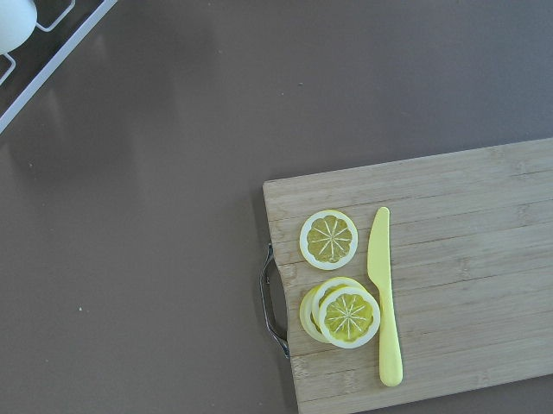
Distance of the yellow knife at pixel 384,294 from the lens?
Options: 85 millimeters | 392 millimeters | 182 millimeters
392 millimeters
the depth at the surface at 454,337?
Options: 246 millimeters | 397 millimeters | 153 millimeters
397 millimeters
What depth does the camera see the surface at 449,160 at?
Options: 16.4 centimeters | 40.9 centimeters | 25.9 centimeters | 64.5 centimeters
40.9 centimeters
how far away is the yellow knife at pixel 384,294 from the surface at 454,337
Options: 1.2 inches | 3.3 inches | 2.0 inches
3.3 inches
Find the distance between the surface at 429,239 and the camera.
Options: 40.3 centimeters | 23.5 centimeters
40.3 centimeters
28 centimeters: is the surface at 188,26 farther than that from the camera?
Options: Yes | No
Yes
